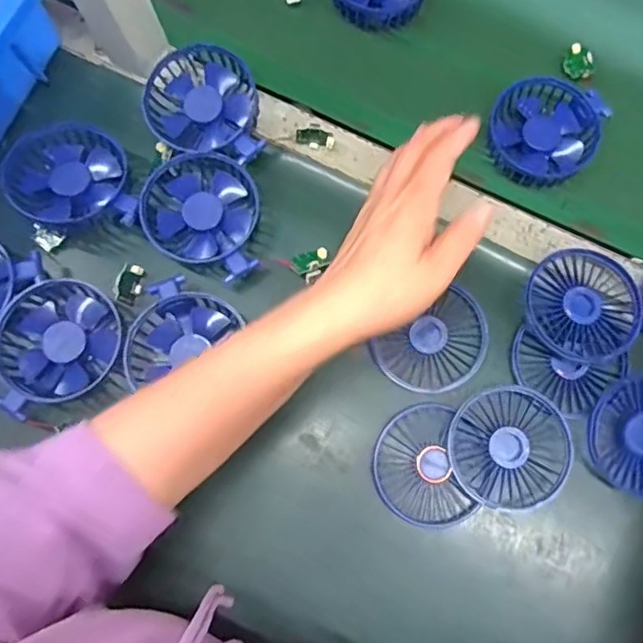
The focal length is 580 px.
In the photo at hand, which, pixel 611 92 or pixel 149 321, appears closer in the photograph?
pixel 149 321

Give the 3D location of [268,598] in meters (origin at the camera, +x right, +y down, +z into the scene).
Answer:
(-0.037, 0.194, 0.408)

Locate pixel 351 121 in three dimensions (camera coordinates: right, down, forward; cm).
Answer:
(3.5, -22.5, 65.4)

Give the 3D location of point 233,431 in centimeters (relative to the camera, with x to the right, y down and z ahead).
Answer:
(-5.1, 6.5, 34.7)

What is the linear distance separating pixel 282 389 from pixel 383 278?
88 millimetres

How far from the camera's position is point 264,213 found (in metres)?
0.482

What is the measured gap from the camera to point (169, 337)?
444 millimetres

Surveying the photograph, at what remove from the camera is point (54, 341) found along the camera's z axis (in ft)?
1.436

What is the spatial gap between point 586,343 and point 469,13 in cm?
41.6

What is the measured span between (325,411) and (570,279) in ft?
0.696

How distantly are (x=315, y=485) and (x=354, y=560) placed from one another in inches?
2.37

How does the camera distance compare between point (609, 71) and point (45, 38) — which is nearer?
point (45, 38)

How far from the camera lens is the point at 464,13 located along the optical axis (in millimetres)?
629

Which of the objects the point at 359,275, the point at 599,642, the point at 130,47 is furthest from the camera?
the point at 130,47

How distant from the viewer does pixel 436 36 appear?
2.105 feet

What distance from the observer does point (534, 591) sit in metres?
0.401

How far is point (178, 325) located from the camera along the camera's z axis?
446 mm

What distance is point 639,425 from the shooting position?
40.7 centimetres

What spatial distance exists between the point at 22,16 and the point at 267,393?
13.06 inches

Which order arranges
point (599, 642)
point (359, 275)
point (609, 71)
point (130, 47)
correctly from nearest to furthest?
point (359, 275) → point (599, 642) → point (130, 47) → point (609, 71)

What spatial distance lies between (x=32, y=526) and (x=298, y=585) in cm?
19.1

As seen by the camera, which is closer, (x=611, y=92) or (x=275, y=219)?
(x=275, y=219)

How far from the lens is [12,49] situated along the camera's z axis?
0.445 metres
